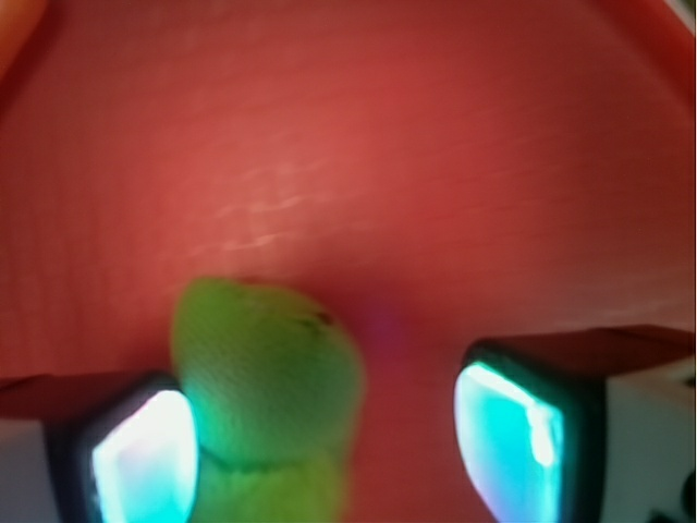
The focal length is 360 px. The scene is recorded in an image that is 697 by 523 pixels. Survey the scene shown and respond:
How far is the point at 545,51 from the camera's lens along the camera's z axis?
9.6 centimetres

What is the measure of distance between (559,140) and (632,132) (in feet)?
0.086

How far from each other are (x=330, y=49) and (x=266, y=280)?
6.3 centimetres

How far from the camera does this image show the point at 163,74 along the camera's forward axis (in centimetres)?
8.9

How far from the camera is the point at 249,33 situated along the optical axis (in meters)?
0.091

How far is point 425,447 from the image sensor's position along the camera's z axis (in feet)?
0.323

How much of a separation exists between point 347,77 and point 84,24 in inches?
2.82

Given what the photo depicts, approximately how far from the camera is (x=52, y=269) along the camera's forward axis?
0.293ft

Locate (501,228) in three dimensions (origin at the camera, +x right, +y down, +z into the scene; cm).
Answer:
(4.7, -1.1, 9.8)

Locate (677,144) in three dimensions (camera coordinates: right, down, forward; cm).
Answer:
(10.9, -3.9, 10.0)

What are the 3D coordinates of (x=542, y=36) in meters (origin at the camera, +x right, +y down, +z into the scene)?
(0.060, -0.065, 0.095)

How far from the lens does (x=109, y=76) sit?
0.088 m

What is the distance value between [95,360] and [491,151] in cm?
12.0

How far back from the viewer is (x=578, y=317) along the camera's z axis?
0.100m

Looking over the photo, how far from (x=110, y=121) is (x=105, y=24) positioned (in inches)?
1.04

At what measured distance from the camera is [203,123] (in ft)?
0.298

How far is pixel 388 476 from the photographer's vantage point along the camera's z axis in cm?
9.8

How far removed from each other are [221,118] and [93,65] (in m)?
0.037
